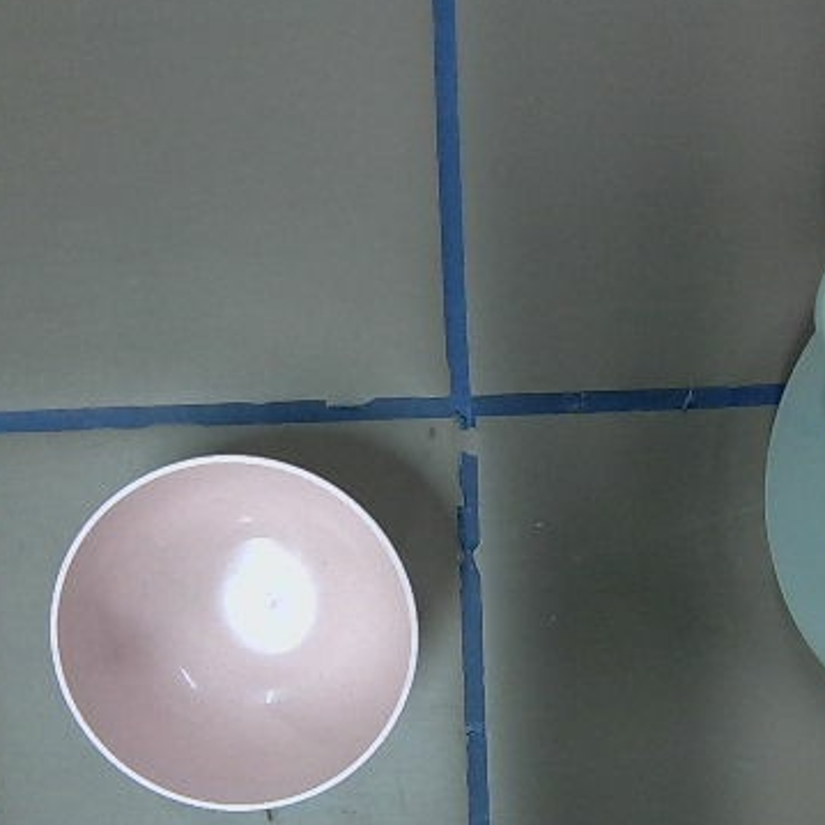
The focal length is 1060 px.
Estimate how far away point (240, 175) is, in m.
0.47
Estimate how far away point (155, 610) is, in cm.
47.7
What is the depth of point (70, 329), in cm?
47.4
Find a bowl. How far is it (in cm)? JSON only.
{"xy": [237, 617], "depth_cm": 48.8}
